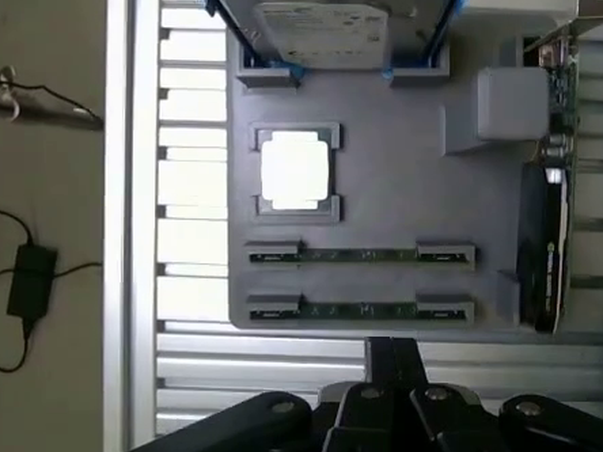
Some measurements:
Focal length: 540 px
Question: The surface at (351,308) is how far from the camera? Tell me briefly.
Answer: Its depth is about 35.5 cm.

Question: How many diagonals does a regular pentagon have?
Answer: A regular pentagon has five diagonals.

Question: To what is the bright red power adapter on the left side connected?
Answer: The adapter is black, not red.

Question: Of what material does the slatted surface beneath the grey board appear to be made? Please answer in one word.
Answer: Metal

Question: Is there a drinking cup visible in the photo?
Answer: No, there is no drinking cup visible in the photo.

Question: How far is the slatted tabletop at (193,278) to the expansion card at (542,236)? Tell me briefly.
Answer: About 22.6 cm.

